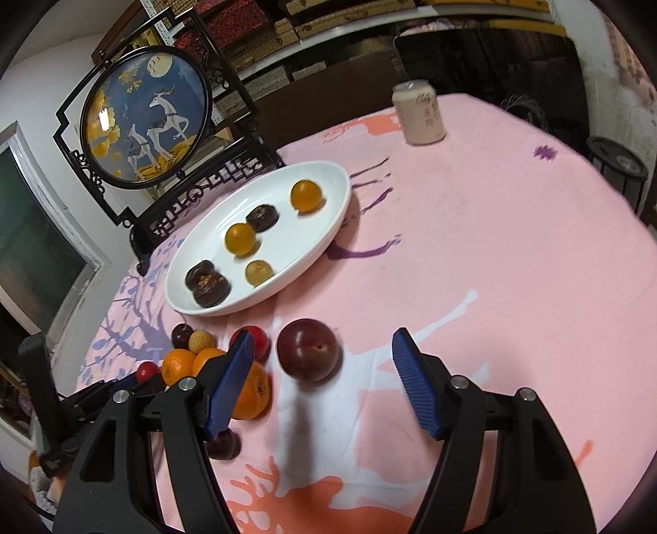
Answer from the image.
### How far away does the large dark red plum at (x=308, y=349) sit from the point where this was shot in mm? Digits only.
141

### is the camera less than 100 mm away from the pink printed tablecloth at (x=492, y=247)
no

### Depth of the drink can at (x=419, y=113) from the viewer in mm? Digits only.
279

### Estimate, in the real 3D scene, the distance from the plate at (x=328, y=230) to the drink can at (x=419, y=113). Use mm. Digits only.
231

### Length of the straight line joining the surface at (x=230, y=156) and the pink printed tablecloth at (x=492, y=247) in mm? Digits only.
481

